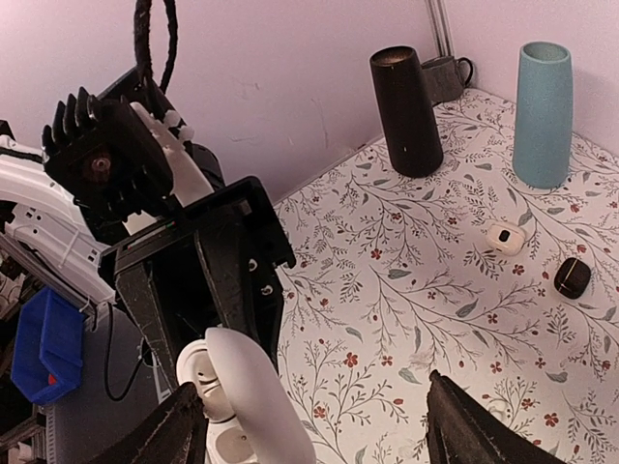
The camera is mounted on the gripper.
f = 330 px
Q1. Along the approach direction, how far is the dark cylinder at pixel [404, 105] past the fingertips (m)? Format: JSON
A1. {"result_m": 0.423}

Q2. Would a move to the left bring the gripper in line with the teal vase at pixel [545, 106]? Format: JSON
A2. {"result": false}

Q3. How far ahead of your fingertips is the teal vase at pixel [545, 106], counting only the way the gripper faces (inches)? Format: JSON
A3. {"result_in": 12.1}

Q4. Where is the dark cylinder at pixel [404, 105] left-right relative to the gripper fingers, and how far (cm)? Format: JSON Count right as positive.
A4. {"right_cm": 13.9}

